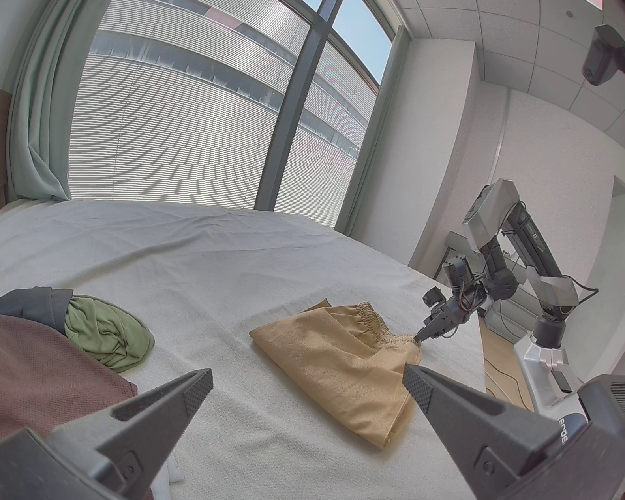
Please verify whether the lens is less than 80 cm from point <207, 175>.
1: Yes
2: No
-> 2
i need the depth for point <148, 146>
1: 31.4 cm
2: 81.9 cm
3: 50.7 cm
4: 132.3 cm
-> 2
Tell me how far into the scene point <387, 216> sits, measured from the camera.
1: 207.9 cm
2: 119.5 cm
-> 1
farther from camera: point <421, 336> than point <324, 260>?
1: Yes
2: No
-> 2
checking depth order, point <207, 185> or point <182, 219> nearer the camera?
1: point <182, 219>
2: point <207, 185>
-> 1
I want to know how far point <421, 336> is from point <148, 146>.
1: 136.6 cm
2: 231.9 cm
3: 80.4 cm
-> 1
